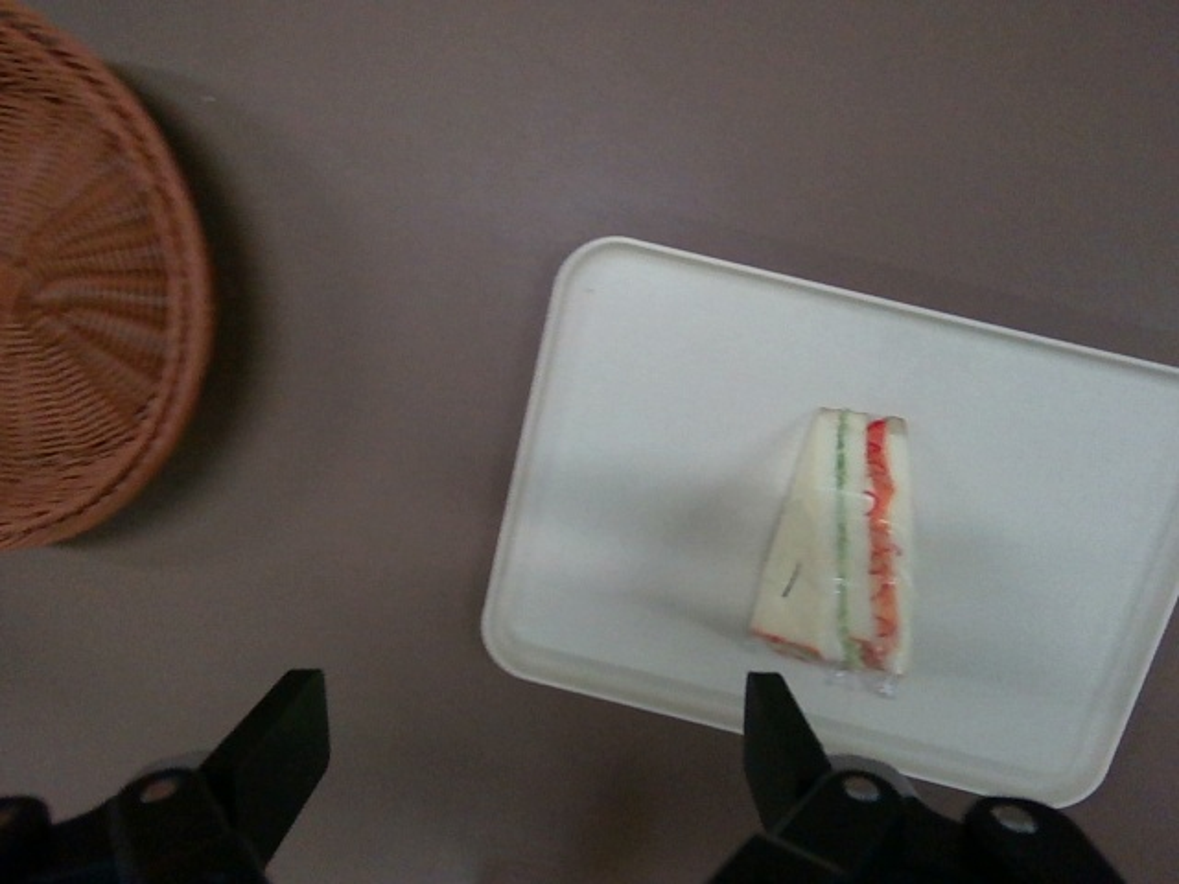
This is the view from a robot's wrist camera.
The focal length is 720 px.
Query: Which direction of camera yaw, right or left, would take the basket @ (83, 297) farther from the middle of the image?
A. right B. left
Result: A
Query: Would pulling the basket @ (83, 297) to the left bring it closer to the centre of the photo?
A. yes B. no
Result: B
